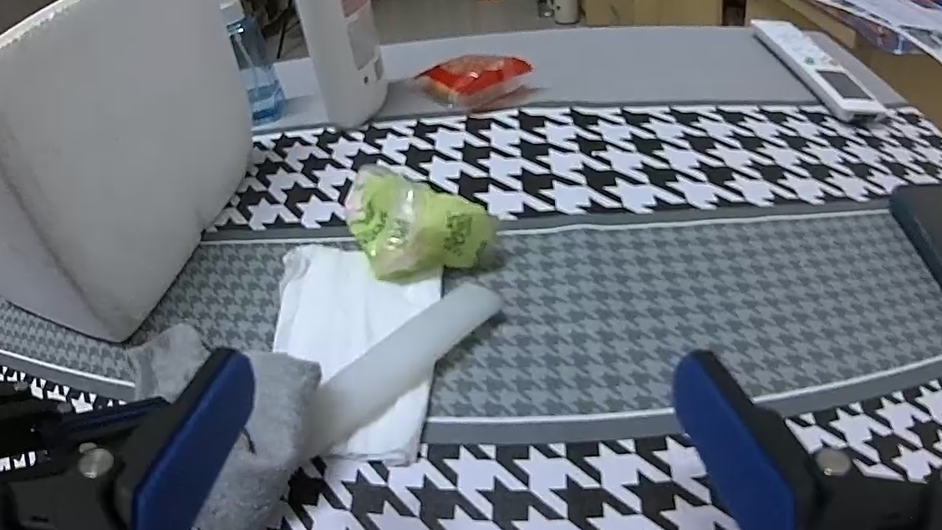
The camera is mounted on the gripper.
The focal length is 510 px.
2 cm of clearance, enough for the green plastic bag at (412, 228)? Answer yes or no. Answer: No.
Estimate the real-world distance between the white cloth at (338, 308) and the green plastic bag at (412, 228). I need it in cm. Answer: 4.8 cm.
